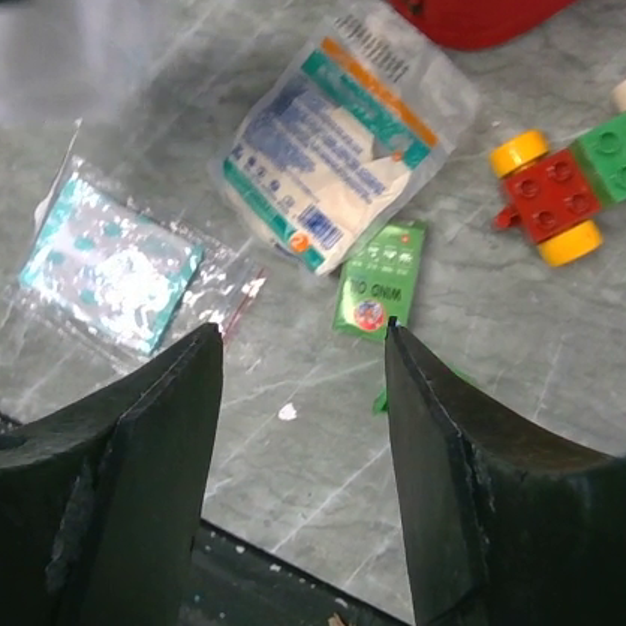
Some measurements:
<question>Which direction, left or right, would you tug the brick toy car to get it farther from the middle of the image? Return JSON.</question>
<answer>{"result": "right"}</answer>
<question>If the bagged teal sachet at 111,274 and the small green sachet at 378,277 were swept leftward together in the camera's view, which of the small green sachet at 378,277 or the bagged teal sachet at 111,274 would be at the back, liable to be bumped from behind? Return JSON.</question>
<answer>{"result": "the small green sachet"}</answer>
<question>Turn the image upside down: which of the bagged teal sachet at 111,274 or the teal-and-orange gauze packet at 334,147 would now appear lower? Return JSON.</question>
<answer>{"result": "the teal-and-orange gauze packet"}</answer>
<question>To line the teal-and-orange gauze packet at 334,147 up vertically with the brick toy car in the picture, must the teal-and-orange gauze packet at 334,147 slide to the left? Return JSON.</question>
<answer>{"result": "no"}</answer>
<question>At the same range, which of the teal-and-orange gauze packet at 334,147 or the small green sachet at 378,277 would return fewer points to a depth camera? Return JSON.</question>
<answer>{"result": "the small green sachet"}</answer>
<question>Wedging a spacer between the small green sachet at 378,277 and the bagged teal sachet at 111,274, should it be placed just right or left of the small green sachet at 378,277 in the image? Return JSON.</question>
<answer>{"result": "left"}</answer>
